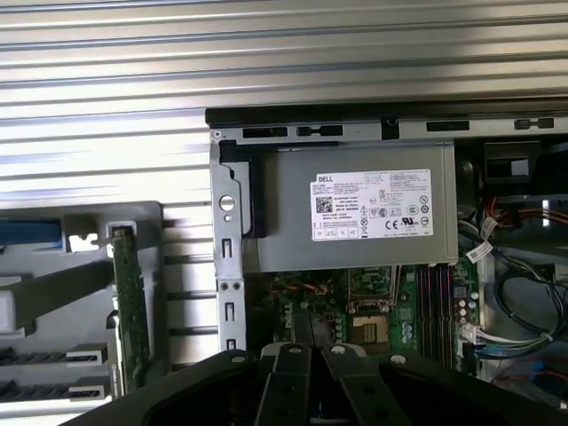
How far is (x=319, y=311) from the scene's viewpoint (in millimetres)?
366

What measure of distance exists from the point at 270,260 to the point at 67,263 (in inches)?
10.50

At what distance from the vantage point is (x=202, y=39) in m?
0.371

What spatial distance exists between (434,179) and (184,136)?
261 millimetres

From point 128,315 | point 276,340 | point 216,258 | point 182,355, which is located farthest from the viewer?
point 182,355

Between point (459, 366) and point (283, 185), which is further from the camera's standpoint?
point (459, 366)

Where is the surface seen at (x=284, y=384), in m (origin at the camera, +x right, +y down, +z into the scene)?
(0.000, 0.044, 0.091)

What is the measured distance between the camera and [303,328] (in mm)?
149

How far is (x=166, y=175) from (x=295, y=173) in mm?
205

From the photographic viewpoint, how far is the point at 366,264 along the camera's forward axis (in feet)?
0.734

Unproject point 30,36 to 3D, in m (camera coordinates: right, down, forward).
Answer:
(-0.272, -0.192, 0.371)

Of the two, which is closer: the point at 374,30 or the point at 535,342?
the point at 535,342

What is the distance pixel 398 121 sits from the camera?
21.2cm

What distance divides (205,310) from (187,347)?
4.5 cm

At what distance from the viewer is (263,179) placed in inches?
8.48

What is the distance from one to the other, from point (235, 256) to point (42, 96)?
1.061 feet

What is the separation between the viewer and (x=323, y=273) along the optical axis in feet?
1.187

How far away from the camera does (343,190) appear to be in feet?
0.730

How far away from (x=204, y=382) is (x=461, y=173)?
363 mm

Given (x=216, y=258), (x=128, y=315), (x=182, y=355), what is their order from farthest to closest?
(x=182, y=355)
(x=128, y=315)
(x=216, y=258)

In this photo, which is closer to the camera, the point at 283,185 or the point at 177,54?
the point at 283,185

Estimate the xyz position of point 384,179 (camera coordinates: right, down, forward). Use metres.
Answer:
(0.064, -0.024, 0.223)

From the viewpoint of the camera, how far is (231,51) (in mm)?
372
